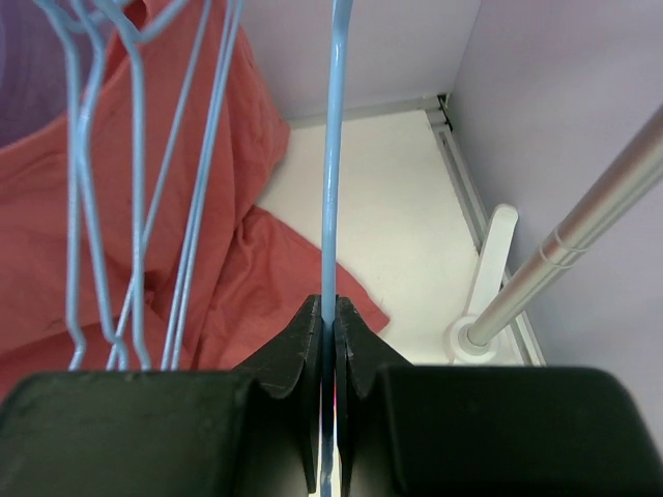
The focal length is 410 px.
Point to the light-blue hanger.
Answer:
(332, 154)

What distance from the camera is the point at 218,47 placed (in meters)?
0.353

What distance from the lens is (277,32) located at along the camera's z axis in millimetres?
503

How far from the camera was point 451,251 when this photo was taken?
53.1 cm

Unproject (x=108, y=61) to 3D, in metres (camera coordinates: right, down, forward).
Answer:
(-0.150, -0.127, 0.276)

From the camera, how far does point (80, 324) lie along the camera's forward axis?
0.313m

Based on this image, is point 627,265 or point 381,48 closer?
point 627,265

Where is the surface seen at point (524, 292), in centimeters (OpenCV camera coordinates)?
(14.4, 3.3, 29.8)

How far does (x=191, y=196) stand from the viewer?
40.8 centimetres

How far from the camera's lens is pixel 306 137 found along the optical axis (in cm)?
61.7

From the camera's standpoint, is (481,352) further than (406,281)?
No

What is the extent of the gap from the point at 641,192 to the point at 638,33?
0.671 feet

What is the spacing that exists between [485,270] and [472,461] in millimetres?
500

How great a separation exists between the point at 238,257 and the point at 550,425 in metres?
0.501

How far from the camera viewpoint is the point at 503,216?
51.8 cm

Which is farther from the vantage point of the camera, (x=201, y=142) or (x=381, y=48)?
(x=381, y=48)

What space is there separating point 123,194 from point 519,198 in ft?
1.440

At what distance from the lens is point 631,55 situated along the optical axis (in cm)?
31.6
